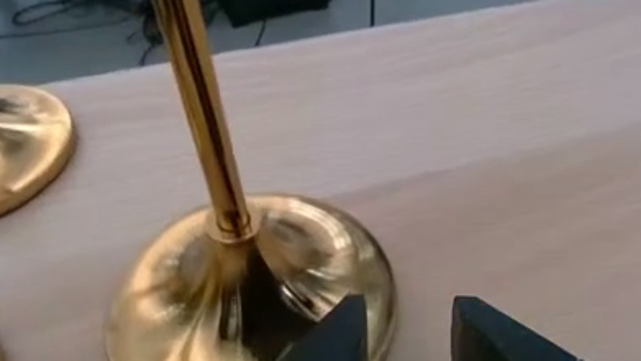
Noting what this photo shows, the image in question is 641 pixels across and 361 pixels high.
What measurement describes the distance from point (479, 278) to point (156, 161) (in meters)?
0.100

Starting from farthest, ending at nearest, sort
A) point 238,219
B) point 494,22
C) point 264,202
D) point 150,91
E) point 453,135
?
point 494,22
point 150,91
point 453,135
point 264,202
point 238,219

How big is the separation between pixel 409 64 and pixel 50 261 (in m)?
0.133

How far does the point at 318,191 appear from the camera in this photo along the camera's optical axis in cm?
15.1

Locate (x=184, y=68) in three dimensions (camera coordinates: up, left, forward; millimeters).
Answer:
(16, 20, 80)

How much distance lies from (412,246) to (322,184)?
0.033 metres

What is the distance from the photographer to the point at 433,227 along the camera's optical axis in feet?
0.458

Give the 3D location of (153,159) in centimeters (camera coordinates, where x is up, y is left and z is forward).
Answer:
(0.6, 5.0, 16.5)

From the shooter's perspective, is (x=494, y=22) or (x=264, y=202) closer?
(x=264, y=202)

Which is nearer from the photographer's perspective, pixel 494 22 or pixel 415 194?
pixel 415 194

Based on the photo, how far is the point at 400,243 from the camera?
5.35 inches

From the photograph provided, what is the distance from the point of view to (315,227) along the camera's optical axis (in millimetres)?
132

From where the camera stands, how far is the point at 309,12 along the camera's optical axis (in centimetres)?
249.7

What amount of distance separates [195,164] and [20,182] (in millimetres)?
48

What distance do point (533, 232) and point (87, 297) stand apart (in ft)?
0.372

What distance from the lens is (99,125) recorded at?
17.9 cm

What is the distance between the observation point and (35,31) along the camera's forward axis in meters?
2.463

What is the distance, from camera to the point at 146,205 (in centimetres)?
15.0

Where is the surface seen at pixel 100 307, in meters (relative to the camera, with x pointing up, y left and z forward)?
(-0.030, 0.052, 0.127)

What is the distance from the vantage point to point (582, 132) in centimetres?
16.5

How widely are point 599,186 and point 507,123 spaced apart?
0.035 metres

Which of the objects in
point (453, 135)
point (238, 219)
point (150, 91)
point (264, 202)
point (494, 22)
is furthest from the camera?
point (494, 22)

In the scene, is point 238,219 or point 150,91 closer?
point 238,219
